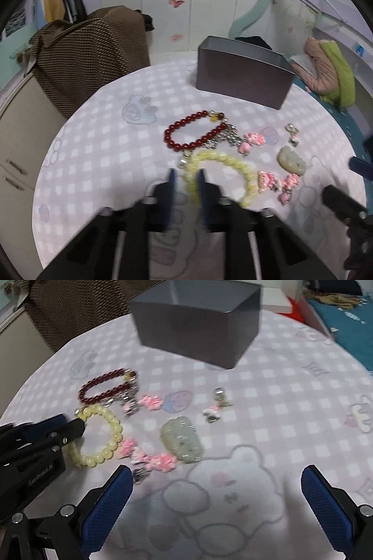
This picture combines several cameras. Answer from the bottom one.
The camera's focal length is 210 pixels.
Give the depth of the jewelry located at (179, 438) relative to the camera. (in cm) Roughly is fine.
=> 17 cm or so.
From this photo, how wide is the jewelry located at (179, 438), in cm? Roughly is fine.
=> Around 3 cm across.
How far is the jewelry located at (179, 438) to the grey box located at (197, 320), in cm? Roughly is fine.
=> Best guess: 11 cm.
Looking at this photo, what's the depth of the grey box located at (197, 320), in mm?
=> Roughly 190 mm from the viewpoint.
